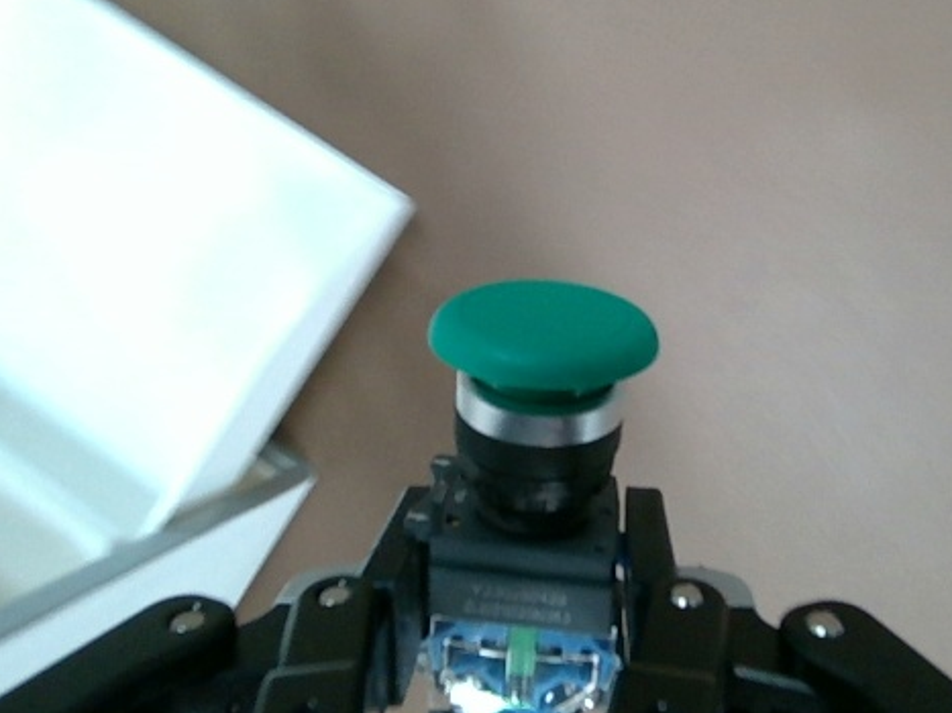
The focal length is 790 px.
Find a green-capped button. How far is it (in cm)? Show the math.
Location: (522, 337)
Opposite edges: (431, 340), (657, 340)
Size in pixels = 657 − 431 = 226 px
True size ≈ 3.9 cm
Distance from the camera = focal length × true size ÷ size in pixels = 790 × 3.9 ÷ 226 = 13.6 cm
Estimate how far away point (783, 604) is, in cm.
41.8
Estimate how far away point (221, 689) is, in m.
0.104
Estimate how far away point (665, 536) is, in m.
0.137
